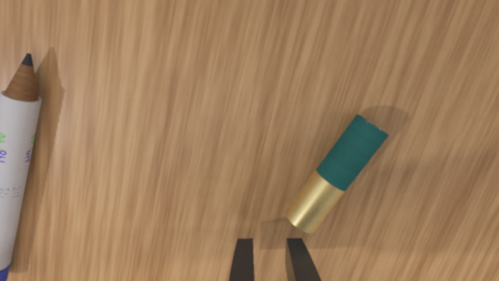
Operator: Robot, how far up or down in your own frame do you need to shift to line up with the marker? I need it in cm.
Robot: The marker is 4.5 centimeters up.
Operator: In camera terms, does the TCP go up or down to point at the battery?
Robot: Up, as the camera sees it.
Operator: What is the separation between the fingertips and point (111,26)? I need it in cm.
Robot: Approximately 10.8 centimeters.
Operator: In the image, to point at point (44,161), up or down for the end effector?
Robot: The gripper should go up.
